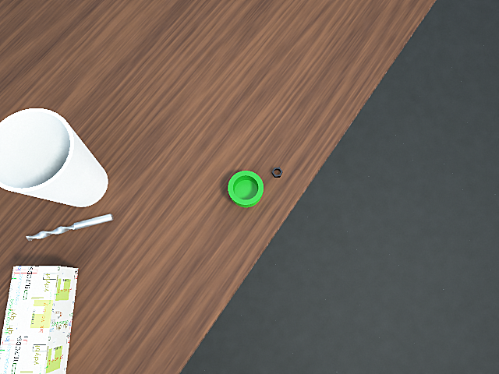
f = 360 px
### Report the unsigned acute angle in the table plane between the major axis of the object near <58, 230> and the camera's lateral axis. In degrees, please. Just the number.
15

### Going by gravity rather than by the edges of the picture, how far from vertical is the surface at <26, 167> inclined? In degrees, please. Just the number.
6

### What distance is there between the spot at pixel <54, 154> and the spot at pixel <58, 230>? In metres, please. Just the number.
0.074

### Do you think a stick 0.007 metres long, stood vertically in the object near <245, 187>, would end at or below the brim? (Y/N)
Y

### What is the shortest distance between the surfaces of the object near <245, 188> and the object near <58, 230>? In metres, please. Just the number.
0.118

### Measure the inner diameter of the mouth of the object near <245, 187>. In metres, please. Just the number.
0.025

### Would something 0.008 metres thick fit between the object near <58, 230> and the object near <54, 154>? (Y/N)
Y

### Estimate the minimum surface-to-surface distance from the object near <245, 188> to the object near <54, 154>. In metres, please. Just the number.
0.123

